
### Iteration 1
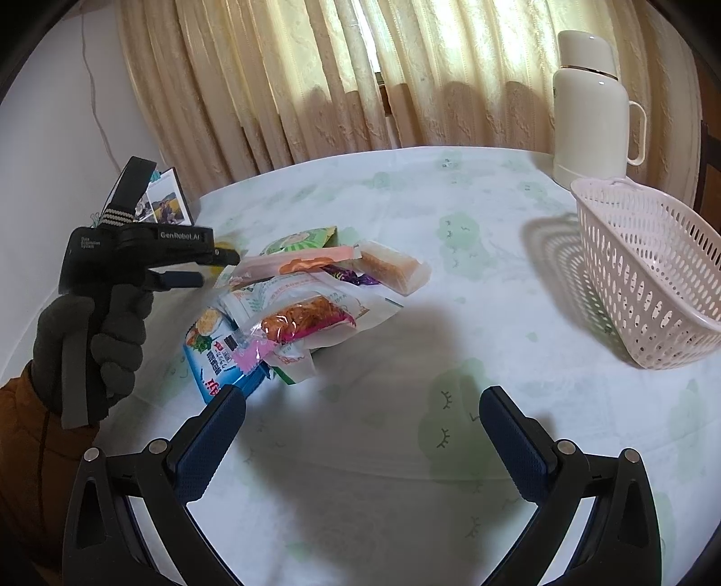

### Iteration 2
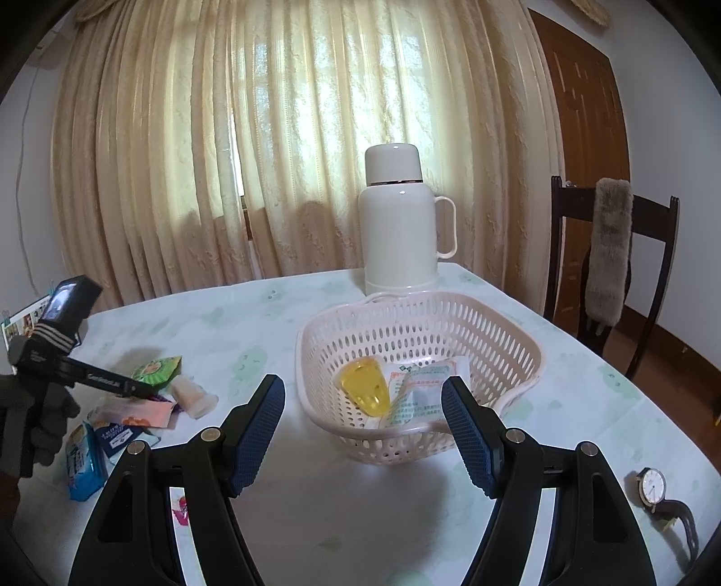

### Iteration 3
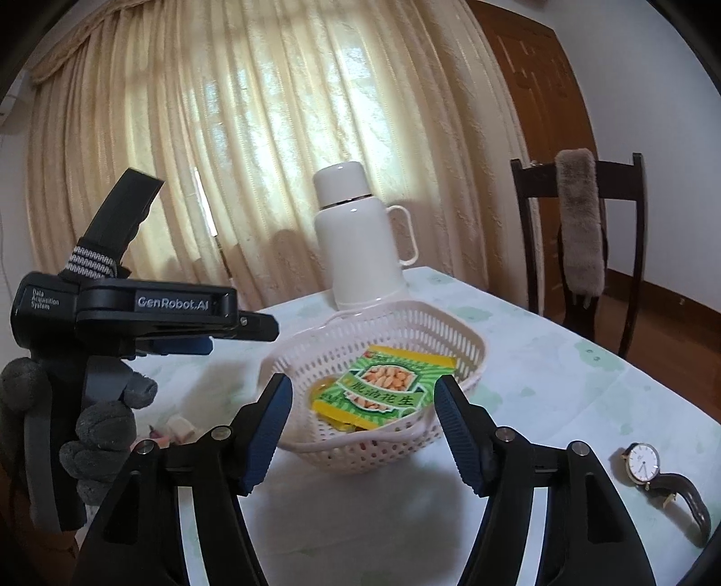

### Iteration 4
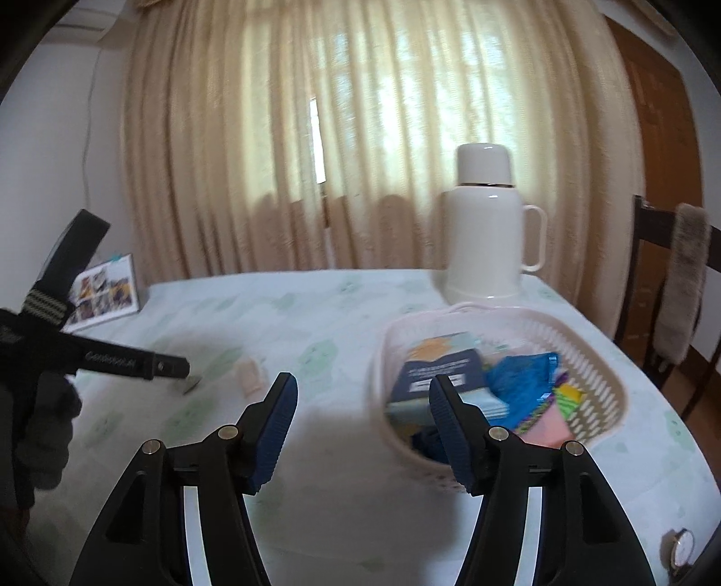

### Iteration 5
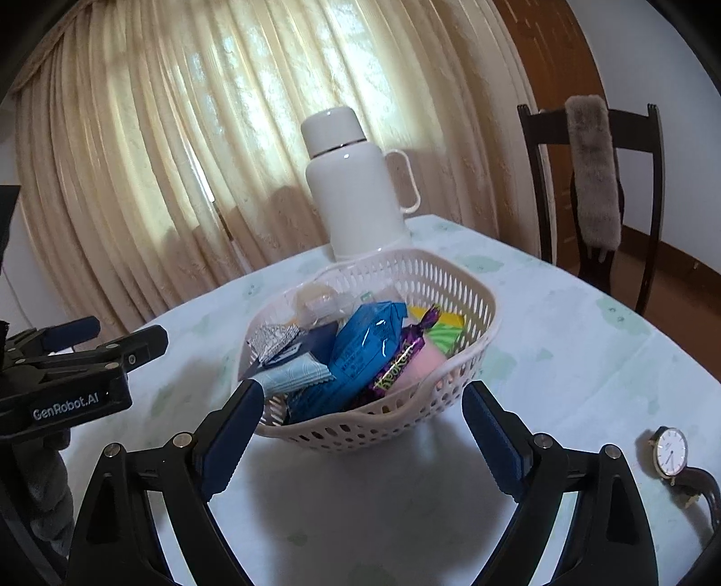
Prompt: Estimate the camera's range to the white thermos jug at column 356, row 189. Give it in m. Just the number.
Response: 0.351

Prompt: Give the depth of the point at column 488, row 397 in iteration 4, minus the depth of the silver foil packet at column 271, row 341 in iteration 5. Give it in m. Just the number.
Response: -0.031

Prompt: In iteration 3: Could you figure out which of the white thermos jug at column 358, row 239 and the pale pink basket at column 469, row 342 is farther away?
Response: white thermos jug

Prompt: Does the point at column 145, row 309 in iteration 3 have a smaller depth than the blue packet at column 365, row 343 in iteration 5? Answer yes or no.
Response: yes

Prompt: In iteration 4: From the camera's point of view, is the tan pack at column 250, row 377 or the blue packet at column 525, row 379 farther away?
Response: tan pack

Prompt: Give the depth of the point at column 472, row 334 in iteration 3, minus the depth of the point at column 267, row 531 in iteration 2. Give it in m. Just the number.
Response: 0.066

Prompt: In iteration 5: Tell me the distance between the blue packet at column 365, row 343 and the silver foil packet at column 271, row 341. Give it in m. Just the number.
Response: 0.055

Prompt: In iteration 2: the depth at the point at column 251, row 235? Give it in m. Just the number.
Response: 0.920

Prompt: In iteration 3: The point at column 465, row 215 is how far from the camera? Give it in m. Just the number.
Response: 1.036

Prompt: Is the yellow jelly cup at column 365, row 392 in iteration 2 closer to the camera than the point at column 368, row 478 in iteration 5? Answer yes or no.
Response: no

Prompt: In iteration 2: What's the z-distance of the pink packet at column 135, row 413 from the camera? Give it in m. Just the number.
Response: 0.192

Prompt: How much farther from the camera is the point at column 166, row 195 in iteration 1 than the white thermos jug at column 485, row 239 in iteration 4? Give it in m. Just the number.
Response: 0.109

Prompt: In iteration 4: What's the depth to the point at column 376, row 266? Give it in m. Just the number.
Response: 0.943

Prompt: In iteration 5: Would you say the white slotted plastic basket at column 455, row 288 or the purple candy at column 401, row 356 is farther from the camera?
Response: white slotted plastic basket

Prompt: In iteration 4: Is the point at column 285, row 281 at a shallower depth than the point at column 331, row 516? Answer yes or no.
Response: no

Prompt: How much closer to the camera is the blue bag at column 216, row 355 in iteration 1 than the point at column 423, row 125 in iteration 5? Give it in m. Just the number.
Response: 0.661

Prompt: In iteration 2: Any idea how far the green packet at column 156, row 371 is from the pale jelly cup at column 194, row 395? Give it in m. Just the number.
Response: 0.103

